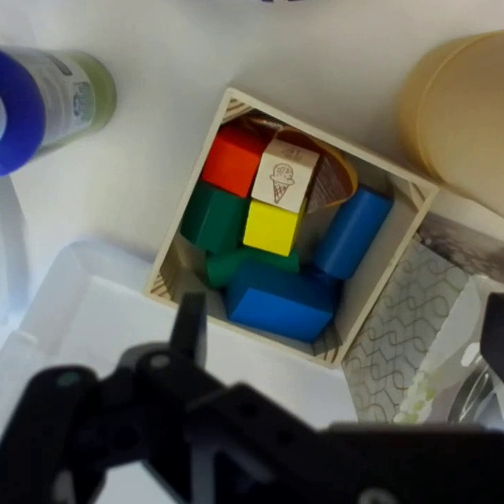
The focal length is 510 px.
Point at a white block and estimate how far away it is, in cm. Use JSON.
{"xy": [288, 162], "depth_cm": 28.8}
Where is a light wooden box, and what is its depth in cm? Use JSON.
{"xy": [176, 274], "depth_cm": 32.5}
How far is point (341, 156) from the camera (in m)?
0.314
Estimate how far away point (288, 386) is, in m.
0.401
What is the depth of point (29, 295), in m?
0.359
